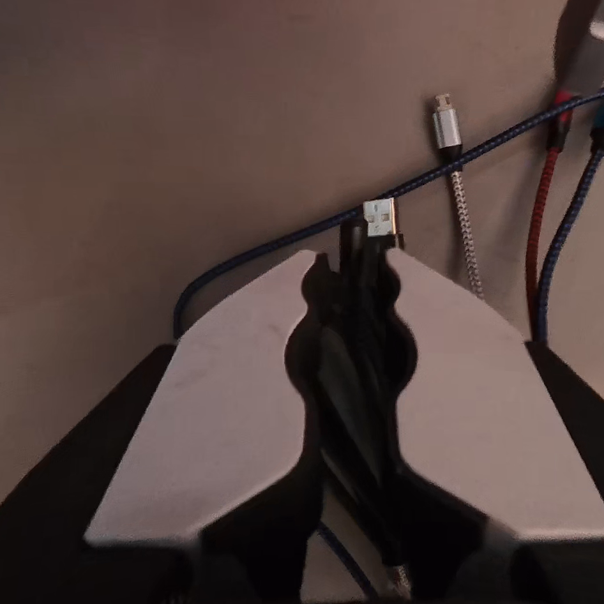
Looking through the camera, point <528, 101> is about 18 centimeters away.
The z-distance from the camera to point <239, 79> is 20 centimeters.
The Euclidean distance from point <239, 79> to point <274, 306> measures 13 centimeters.
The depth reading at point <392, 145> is 19 centimeters.
